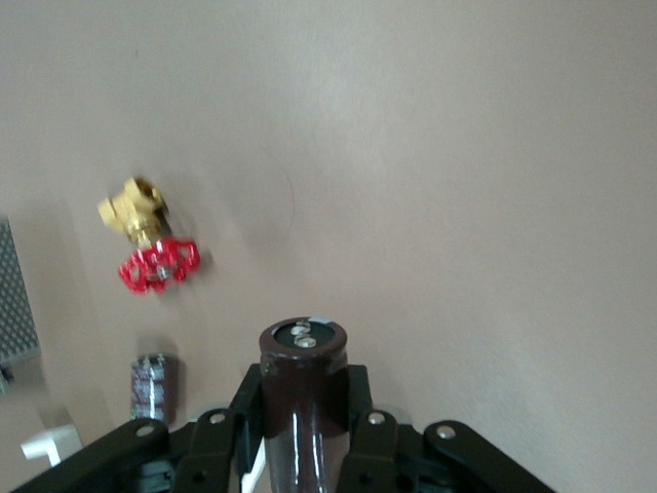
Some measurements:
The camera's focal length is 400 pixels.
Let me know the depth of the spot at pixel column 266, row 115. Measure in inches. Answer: 10.6 inches
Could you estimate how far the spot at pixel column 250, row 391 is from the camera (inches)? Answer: 5.4 inches
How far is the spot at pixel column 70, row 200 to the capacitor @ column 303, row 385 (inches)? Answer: 10.2 inches
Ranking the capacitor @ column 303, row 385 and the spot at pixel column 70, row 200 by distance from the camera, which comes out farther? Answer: the spot at pixel column 70, row 200
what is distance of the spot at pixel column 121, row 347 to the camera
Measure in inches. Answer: 11.7 inches
